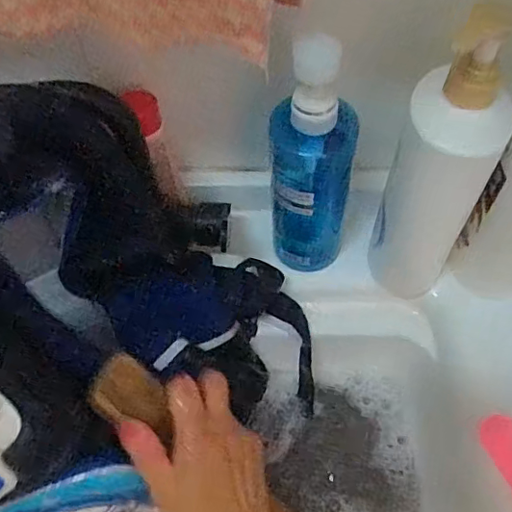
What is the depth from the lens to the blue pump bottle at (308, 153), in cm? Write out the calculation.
Opposite edges: (312, 33), (312, 272)
Actual size across the view ≈ 20.0 cm
Size in the image = 272 − 33 = 239 px
Focal length ≈ 540 px
Depth = focal length × actual size / size in the image = 540 × 20.0 / 239 = 45.2 cm
